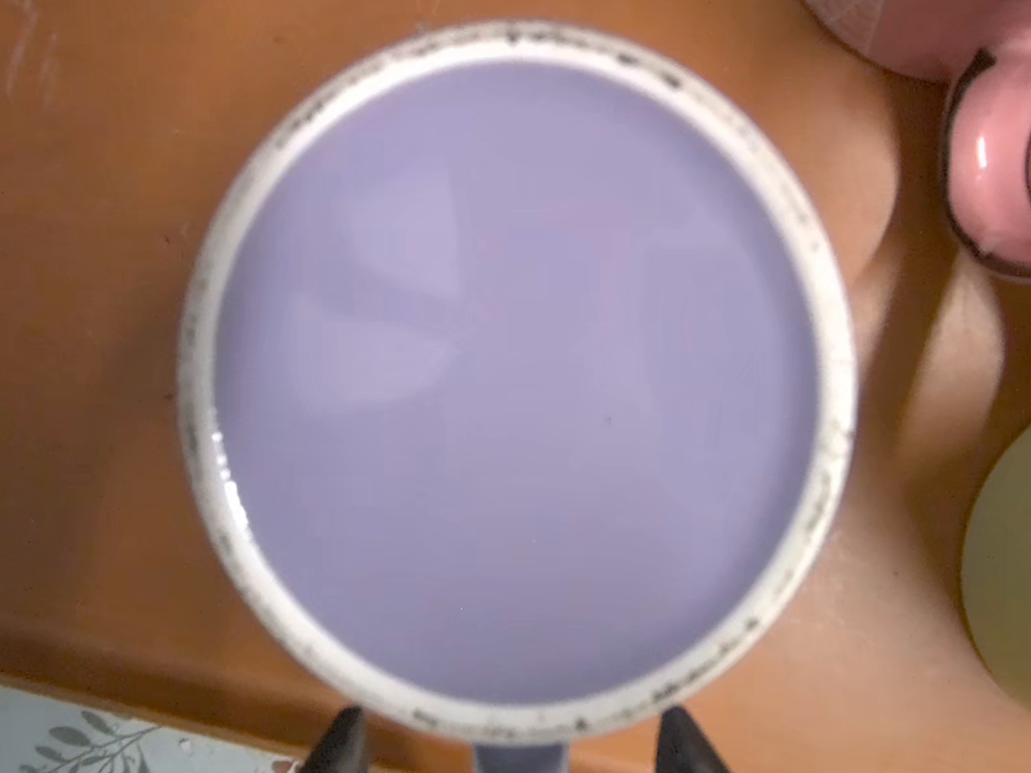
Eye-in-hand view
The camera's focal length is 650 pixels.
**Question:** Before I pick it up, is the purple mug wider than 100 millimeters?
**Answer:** No

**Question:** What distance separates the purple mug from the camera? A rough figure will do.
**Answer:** Roughly 71 millimeters

